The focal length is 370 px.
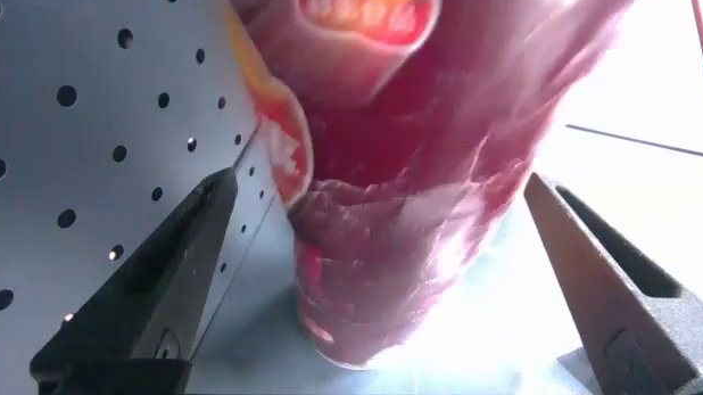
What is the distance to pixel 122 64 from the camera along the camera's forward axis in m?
0.109

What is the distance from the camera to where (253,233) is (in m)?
0.214

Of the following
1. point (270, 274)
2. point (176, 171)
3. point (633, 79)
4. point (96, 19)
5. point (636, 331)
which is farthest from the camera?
point (633, 79)

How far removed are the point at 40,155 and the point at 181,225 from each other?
3.9 cm

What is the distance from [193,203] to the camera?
0.102m

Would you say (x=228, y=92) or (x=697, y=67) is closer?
(x=228, y=92)

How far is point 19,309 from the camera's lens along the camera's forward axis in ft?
0.323

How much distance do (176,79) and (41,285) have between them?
3.02 inches

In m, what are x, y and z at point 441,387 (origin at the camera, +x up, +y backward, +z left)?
(-0.090, -0.174, -0.043)

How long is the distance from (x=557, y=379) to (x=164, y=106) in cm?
20.9

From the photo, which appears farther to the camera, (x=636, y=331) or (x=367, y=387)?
(x=367, y=387)

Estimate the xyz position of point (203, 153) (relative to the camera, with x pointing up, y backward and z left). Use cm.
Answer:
(1.9, -15.9, 6.3)

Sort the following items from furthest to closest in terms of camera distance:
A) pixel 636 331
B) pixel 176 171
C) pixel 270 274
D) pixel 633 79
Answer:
1. pixel 633 79
2. pixel 270 274
3. pixel 176 171
4. pixel 636 331

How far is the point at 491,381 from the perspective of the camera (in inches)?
6.89

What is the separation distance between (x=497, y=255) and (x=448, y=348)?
0.063 m

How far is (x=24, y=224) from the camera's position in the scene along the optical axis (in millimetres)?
94

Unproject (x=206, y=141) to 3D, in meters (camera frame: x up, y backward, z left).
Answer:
(0.024, -0.159, 0.062)

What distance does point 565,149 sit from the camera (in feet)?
0.854

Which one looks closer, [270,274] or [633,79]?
[270,274]

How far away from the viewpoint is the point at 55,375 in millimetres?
61

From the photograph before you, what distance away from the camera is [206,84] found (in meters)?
0.149

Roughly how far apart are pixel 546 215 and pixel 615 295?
0.109 feet

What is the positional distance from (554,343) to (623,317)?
0.125 m
